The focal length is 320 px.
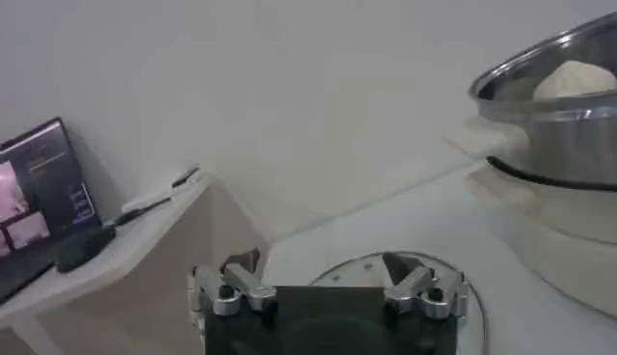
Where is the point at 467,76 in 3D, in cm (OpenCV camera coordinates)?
(31.5, -19.8, 61.9)

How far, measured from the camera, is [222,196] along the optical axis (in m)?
0.737

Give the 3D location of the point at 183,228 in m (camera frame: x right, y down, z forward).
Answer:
(-0.297, 0.121, 0.767)

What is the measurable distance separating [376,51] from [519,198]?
1.375 ft

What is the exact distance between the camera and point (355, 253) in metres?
0.577

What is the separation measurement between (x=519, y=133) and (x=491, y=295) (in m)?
0.213

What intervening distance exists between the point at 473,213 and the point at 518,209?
0.232 meters

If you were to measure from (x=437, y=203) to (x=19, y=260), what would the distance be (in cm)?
90.1

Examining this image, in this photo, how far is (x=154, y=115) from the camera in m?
0.683

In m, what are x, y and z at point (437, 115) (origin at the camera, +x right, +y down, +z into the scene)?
(0.267, -0.127, 0.646)

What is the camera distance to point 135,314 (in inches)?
33.72

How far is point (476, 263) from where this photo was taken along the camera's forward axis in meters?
0.427

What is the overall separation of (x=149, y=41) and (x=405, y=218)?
0.612m

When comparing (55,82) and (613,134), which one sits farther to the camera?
(55,82)

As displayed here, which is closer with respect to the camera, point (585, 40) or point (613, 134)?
point (613, 134)

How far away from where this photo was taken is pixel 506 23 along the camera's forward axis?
581 millimetres

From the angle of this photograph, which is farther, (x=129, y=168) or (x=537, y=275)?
(x=129, y=168)

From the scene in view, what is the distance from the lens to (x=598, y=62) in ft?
1.231

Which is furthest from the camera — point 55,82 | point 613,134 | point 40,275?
point 55,82

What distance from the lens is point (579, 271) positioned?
0.291m

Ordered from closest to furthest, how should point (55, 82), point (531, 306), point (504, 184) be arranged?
1. point (504, 184)
2. point (531, 306)
3. point (55, 82)

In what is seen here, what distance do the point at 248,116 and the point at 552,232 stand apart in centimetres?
54.8

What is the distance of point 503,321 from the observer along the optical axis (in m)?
0.340
